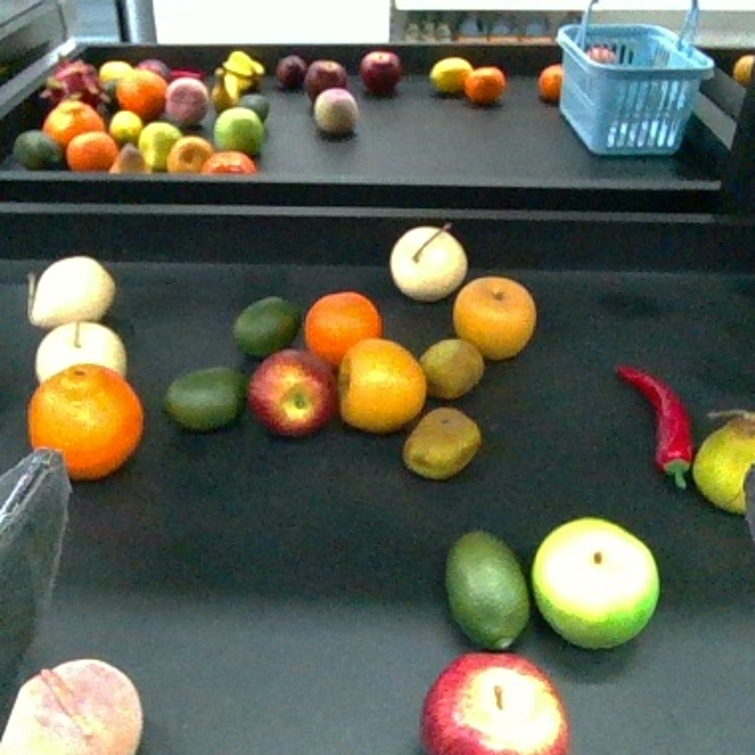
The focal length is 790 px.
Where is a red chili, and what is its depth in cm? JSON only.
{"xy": [674, 453], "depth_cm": 70.4}
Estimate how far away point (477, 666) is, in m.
0.49
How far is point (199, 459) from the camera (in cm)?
73.1
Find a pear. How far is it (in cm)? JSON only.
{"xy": [736, 448], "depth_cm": 66.1}
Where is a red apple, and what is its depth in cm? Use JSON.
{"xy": [491, 716], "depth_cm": 46.3}
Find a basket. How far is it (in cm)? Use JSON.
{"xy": [628, 106], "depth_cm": 141.8}
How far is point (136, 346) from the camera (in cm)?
89.5
